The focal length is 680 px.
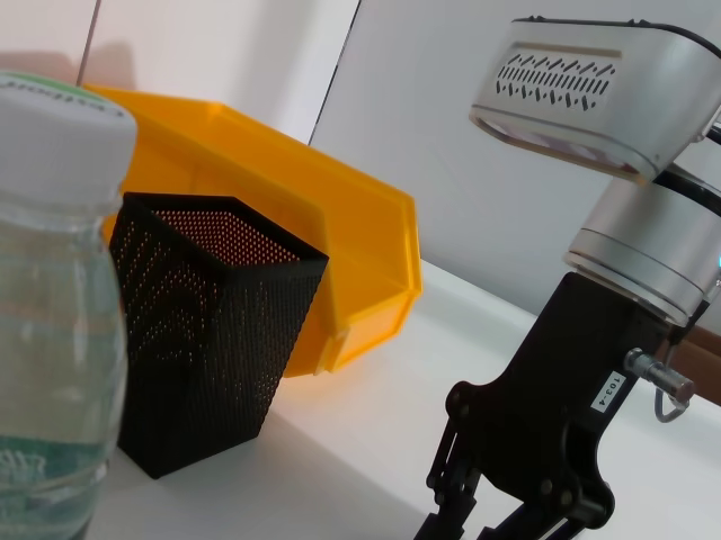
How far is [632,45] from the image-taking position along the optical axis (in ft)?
0.694

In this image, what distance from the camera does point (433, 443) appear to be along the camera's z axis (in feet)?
1.417

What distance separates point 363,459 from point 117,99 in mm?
273

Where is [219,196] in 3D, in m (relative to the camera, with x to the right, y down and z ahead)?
(-0.070, -0.040, 0.359)

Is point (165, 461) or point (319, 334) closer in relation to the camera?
point (165, 461)

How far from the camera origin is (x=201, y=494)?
0.313 meters

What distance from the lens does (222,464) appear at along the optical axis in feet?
1.109

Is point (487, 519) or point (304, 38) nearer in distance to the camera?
point (487, 519)

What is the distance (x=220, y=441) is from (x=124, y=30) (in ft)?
1.043

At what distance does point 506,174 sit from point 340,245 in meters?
0.362

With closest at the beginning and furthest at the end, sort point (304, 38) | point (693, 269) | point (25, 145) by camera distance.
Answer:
point (25, 145)
point (693, 269)
point (304, 38)

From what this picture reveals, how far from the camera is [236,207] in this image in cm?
36.1

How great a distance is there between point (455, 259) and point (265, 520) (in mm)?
575

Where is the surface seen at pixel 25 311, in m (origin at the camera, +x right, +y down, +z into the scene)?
(-0.064, 0.007, 0.136)

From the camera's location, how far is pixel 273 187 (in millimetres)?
375

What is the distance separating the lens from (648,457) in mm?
539

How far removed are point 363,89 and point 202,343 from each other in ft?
2.037

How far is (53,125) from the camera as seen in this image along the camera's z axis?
0.399 ft

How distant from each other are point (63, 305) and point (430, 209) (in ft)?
2.391

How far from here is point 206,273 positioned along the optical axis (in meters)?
0.281

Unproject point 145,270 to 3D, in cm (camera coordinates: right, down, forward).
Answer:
(-9.0, -0.1, 30.0)

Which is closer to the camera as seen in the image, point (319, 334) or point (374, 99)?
point (319, 334)

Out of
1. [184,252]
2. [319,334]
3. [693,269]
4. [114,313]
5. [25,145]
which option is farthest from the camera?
[319,334]
